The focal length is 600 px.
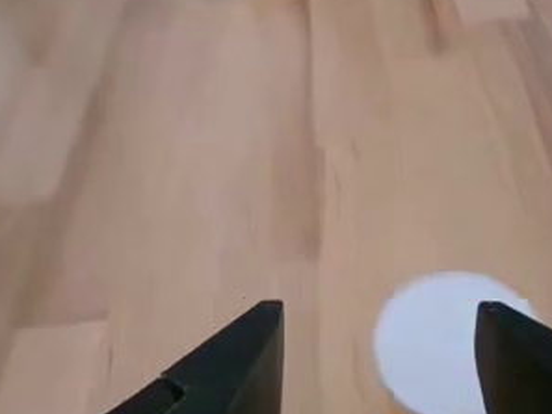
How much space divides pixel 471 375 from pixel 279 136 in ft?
0.651

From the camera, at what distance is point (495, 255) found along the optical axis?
24.7cm

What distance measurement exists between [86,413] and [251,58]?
0.747ft

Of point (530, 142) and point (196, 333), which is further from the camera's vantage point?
point (530, 142)

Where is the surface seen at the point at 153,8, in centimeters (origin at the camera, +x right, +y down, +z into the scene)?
(-8.6, -14.2, 44.4)

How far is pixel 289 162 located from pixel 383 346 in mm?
163

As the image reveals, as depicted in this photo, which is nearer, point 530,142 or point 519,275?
point 519,275

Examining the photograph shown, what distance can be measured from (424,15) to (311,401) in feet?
0.841

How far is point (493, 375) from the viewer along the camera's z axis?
3.69 inches

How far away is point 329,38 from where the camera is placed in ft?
1.235

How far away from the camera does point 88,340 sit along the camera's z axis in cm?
26.2

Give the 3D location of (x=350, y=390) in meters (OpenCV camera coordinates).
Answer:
(0.028, 0.069, 0.223)

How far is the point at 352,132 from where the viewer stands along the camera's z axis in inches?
12.40

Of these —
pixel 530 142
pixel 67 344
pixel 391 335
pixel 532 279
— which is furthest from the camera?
pixel 530 142

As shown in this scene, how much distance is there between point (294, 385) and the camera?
229 mm

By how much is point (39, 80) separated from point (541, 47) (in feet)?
1.021

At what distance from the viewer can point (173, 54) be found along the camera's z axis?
0.397 meters

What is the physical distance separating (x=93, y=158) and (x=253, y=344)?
278 mm

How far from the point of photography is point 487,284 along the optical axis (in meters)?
0.165

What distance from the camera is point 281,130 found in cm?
32.7

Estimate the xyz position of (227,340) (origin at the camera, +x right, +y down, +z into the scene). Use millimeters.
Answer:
(-7, 19, 87)

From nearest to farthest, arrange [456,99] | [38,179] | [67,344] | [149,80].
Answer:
1. [67,344]
2. [456,99]
3. [38,179]
4. [149,80]

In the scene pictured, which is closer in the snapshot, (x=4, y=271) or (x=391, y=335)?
(x=391, y=335)
